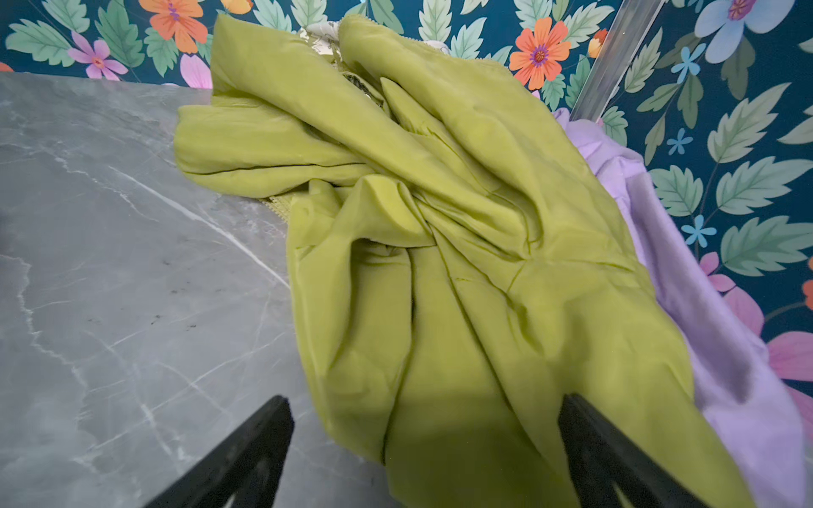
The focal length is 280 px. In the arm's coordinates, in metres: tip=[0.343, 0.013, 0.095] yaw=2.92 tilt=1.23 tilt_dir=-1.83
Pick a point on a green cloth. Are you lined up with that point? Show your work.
Green cloth: pixel (475, 304)
Spot straight below the gripper: (412, 439)
Gap right in the image ~ 0.030 m
Gap up in the image ~ 0.051 m
Image right, in the arm's axes = (cos(yaw), sin(yaw)) = (cos(2.92), sin(2.92)) = (-0.976, 0.220)
Image up, in the arm's axes = (-sin(yaw), cos(yaw)) = (-0.220, -0.976)
Move = gap right * image right + gap up * image up = 0.030 * (-0.976, 0.220) + 0.051 * (-0.220, -0.976) = (-0.040, -0.043) m
Target = tip + move = (0.343, 0.013) + (-0.040, -0.043) = (0.303, -0.030) m
Distance to move = sqrt((-0.040)**2 + (-0.043)**2) = 0.059 m
Lined up (within 0.02 m)? 0.059 >= 0.02, so no
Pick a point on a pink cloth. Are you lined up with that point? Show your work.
Pink cloth: pixel (743, 401)
Spot straight below the gripper: (412, 439)
Gap right in the image ~ 0.145 m
Gap up in the image ~ 0.010 m
Image right, in the arm's axes = (cos(yaw), sin(yaw)) = (cos(2.92), sin(2.92)) = (-0.976, 0.220)
Image up, in the arm's axes = (-sin(yaw), cos(yaw)) = (-0.220, -0.976)
Move = gap right * image right + gap up * image up = 0.145 * (-0.976, 0.220) + 0.010 * (-0.220, -0.976) = (-0.144, 0.022) m
Target = tip + move = (0.343, 0.013) + (-0.144, 0.022) = (0.199, 0.035) m
Distance to move = sqrt((-0.144)**2 + 0.022**2) = 0.146 m
Lined up (within 0.02 m)? 0.146 >= 0.02, so no
